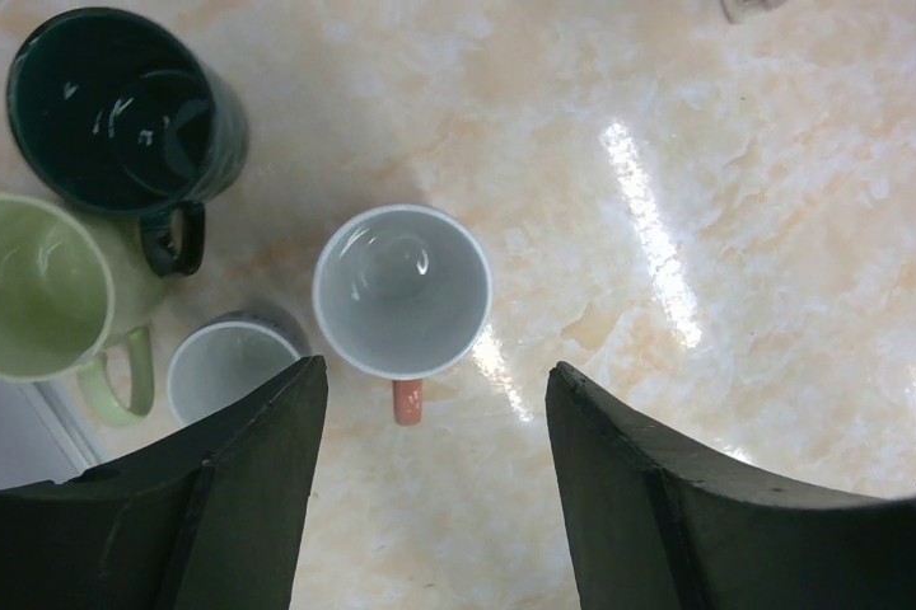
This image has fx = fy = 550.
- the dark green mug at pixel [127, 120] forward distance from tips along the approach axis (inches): 7.9
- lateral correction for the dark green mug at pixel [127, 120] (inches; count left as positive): +6.9
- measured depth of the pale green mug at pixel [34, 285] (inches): 12.4
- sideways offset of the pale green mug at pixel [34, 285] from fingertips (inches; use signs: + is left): +9.0
